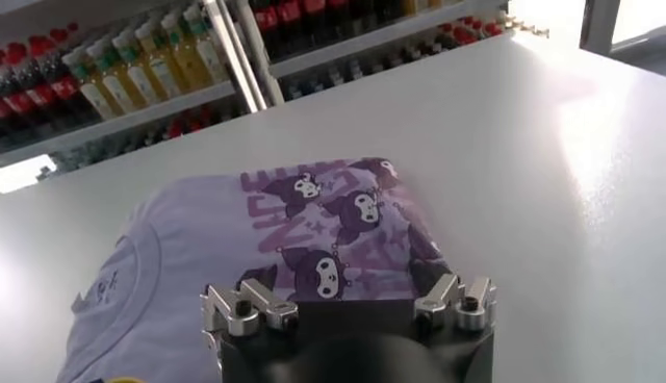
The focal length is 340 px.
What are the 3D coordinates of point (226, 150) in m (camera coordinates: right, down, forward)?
(-0.149, -0.058, 0.460)

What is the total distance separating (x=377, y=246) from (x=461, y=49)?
0.413 meters

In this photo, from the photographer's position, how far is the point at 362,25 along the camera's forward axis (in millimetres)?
1002

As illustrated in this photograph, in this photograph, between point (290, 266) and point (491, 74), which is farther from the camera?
point (491, 74)

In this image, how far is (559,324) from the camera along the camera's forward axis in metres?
0.184

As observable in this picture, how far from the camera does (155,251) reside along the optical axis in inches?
10.15

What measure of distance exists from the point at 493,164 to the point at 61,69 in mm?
1182

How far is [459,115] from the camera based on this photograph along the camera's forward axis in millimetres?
373

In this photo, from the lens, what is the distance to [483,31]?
108.9 cm

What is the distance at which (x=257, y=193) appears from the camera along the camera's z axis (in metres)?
0.294

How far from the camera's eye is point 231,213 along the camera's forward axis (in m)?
0.279

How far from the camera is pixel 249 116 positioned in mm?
533

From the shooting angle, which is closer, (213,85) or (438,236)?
(438,236)

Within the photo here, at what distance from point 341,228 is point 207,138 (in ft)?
1.114

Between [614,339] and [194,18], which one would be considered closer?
[614,339]

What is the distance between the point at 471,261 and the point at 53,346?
0.332m

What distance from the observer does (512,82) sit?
15.59 inches

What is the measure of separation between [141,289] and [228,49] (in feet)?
2.600

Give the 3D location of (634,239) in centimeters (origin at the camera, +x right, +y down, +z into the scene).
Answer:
(18.3, 2.9, 20.8)

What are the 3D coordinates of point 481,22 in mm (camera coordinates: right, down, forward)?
(492, -581, 1152)

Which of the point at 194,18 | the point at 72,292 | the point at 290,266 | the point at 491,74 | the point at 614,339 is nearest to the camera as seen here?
the point at 614,339

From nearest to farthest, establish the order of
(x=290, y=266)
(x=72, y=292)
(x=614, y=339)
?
1. (x=614, y=339)
2. (x=290, y=266)
3. (x=72, y=292)

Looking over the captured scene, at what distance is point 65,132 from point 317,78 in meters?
0.824
